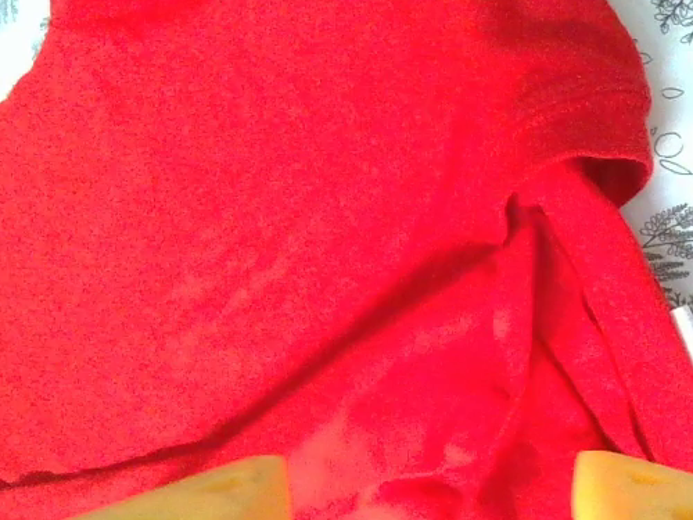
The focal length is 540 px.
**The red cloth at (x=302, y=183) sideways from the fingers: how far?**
0.052 m to the left

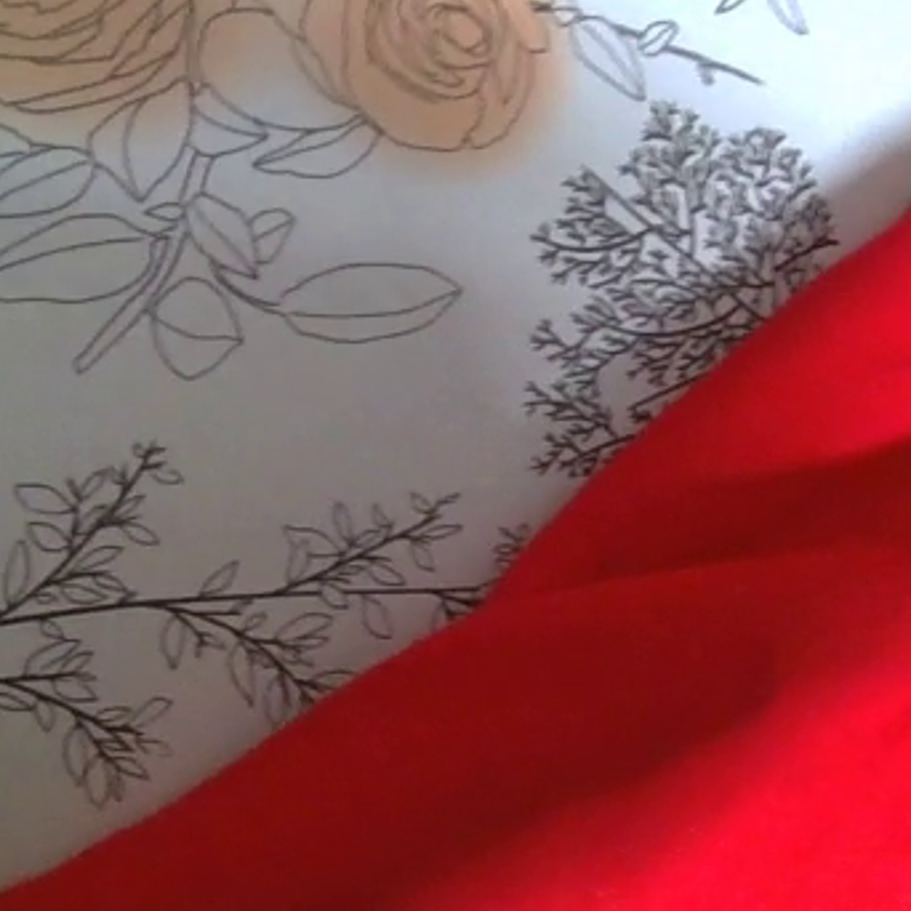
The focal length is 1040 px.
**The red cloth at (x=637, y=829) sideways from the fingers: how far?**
0.018 m to the right

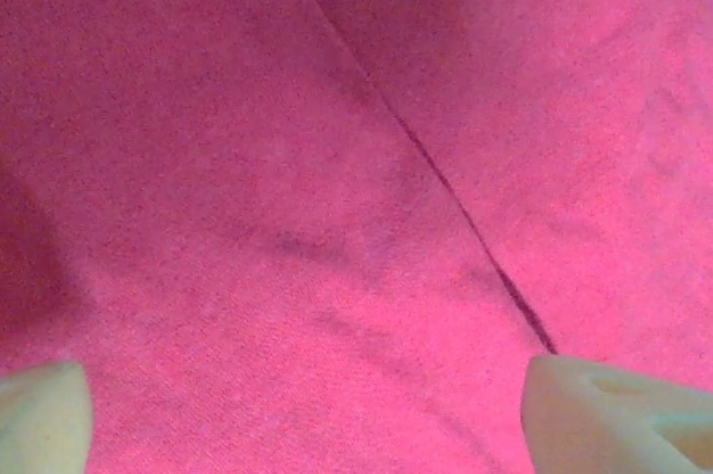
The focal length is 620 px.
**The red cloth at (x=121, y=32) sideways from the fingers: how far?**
0.031 m to the left

